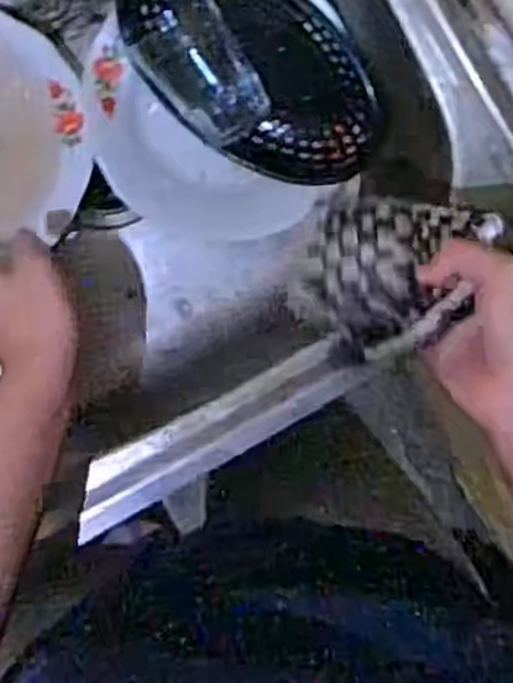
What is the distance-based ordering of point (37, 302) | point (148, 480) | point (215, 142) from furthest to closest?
point (215, 142), point (148, 480), point (37, 302)

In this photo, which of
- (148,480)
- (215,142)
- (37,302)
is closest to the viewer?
(37,302)

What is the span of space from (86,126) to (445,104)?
0.833 ft

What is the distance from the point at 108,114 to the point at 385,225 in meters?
0.244

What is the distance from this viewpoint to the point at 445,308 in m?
0.494

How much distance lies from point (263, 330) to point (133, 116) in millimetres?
193

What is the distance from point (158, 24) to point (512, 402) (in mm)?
354

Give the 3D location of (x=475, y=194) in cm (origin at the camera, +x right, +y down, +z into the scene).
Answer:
(14.2, -9.7, 59.5)

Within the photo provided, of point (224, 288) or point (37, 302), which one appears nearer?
point (37, 302)

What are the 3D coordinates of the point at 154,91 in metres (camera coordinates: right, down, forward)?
(-0.074, -0.184, 0.639)

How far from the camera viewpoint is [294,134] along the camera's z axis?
66.4 cm

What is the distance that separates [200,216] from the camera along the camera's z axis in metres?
0.682

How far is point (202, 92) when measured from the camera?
2.097 ft

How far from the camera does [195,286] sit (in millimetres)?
695

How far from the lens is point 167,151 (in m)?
0.662

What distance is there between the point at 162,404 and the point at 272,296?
11.7cm

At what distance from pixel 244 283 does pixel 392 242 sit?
0.210 metres

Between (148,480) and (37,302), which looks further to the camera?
(148,480)

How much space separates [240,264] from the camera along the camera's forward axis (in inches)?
27.50

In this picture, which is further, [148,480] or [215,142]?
[215,142]

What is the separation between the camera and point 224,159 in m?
0.669

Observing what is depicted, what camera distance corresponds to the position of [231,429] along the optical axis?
22.83 inches

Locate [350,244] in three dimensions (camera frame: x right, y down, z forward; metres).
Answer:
(0.051, -0.055, 0.500)
